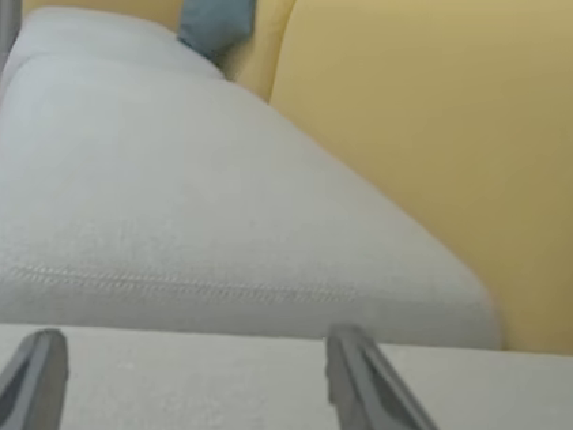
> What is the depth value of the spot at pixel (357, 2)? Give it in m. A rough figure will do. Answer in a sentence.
From the viewpoint of this photo, the spot at pixel (357, 2) is 1.27 m away.
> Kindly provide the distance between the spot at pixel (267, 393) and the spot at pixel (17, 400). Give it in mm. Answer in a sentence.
Measured point to point, the spot at pixel (267, 393) and the spot at pixel (17, 400) are 297 mm apart.
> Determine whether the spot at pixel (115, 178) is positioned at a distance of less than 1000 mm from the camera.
Yes.
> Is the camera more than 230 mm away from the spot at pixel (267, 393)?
Yes.
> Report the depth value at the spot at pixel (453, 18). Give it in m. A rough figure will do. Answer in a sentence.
Measured from the camera, the spot at pixel (453, 18) is 0.97 m away.
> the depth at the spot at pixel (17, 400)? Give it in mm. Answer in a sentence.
The camera is separated from the spot at pixel (17, 400) by 82 mm.
